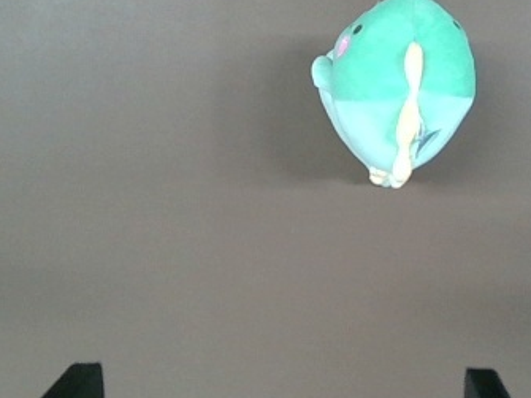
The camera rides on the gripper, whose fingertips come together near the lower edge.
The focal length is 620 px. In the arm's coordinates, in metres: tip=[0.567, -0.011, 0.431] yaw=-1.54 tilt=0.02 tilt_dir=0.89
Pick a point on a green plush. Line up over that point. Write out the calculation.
Green plush: pixel (395, 81)
Spot straight below the gripper: (322, 175)
Offset right in the image ~ 0.053 m
Offset up in the image ~ 0.085 m
Image right, in the arm's axes = (cos(yaw), sin(yaw)) = (cos(-1.54), sin(-1.54)) = (0.031, -1.000)
Image up, in the arm's axes = (-sin(yaw), cos(yaw)) = (1.000, 0.031)
Move = offset right * image right + offset up * image up = 0.053 * (0.031, -1.000) + 0.085 * (1.000, 0.031) = (0.087, -0.050) m
New position = tip + move = (0.567, -0.011) + (0.087, -0.050) = (0.654, -0.061) m
Length of the move = sqrt(0.087**2 + (-0.050)**2) = 0.100 m
Lined up to begin with (within 0.02 m)? 0.100 >= 0.02, so no
